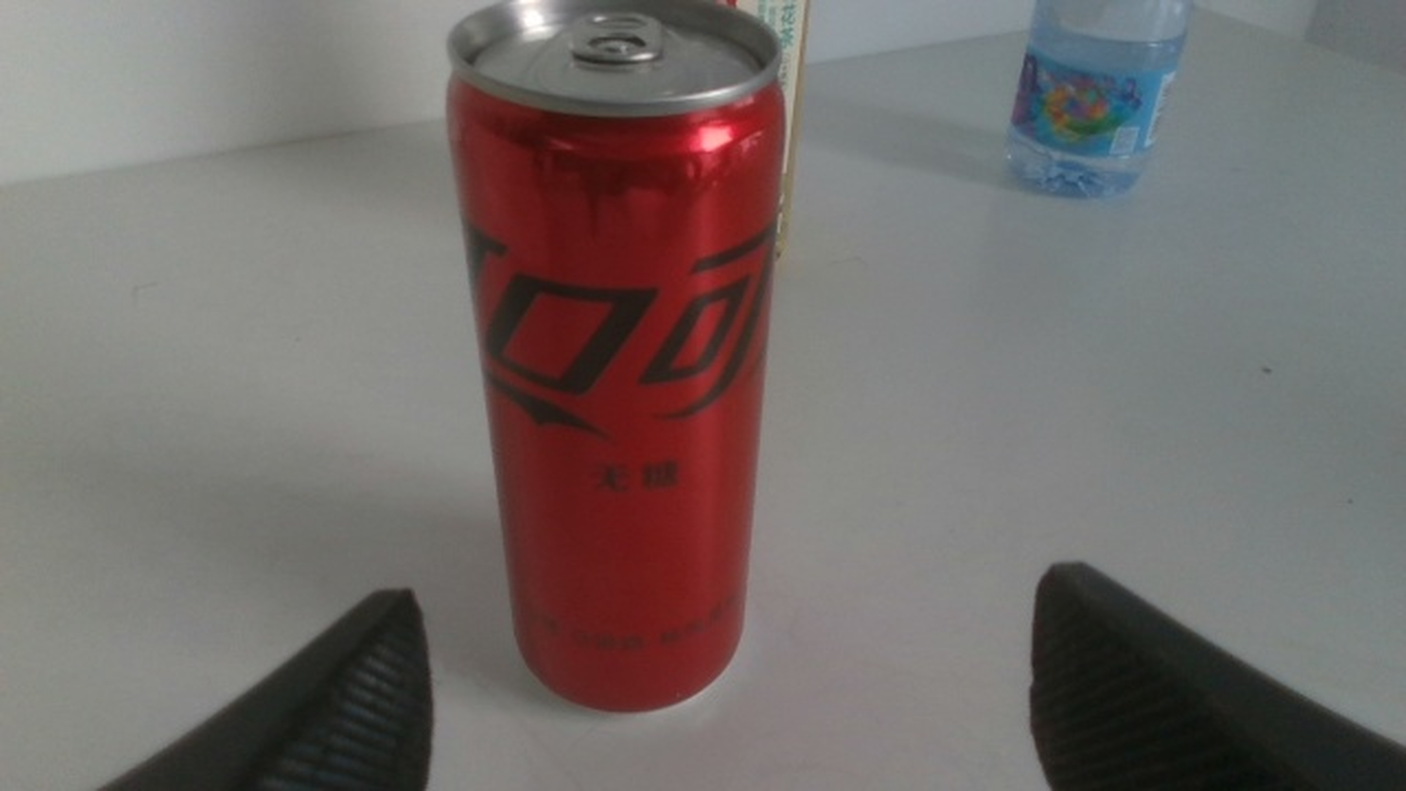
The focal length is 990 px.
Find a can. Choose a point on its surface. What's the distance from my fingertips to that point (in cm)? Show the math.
Where the fingertips would meet: at (744, 639), depth ≈ 11.9 cm
Can: at (620, 352), depth ≈ 15.9 cm
Ahead = object depth - fingertip depth = 15.9 - 11.9 = 4.0 cm
Right of the fingertips ≈ -1.9 cm
Down from the fingertips ≈ -3.6 cm
Distance = √(ahead² + right² + down²) = √(4.0² + (-1.9)² + (-3.6)²) = 5.7 cm
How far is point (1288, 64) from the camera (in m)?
0.670
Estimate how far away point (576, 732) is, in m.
0.229
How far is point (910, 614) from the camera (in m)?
0.261
